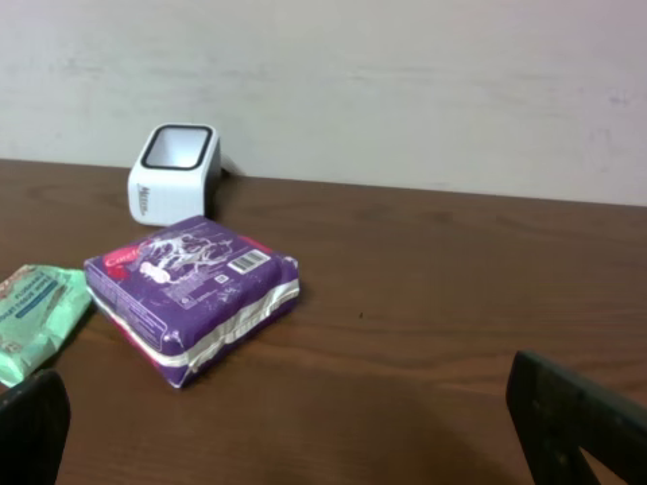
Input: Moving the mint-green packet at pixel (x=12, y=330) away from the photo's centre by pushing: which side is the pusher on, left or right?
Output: right
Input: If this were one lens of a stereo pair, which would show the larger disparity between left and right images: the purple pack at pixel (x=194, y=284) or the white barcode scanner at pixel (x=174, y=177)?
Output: the purple pack
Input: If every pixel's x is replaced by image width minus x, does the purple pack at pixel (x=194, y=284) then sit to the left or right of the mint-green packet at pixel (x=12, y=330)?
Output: left
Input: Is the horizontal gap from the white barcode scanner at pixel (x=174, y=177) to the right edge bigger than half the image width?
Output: yes
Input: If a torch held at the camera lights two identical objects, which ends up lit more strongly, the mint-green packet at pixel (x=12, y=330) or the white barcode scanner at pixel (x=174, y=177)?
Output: the mint-green packet
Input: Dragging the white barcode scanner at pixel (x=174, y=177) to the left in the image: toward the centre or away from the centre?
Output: away from the centre
